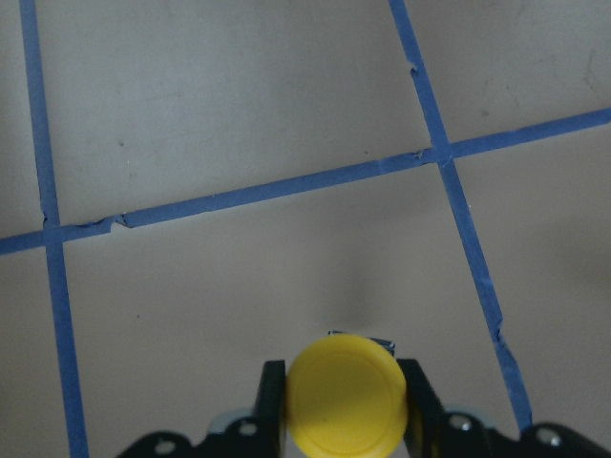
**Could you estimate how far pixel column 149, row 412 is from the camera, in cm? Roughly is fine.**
It's roughly 25 cm from the lens.

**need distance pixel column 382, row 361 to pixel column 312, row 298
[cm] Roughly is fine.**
I'd say 12 cm.

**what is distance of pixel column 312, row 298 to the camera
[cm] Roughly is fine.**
That's 26 cm.

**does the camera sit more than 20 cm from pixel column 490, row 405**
yes

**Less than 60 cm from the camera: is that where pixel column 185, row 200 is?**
yes

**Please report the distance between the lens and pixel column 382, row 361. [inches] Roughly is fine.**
It's 6 in away.

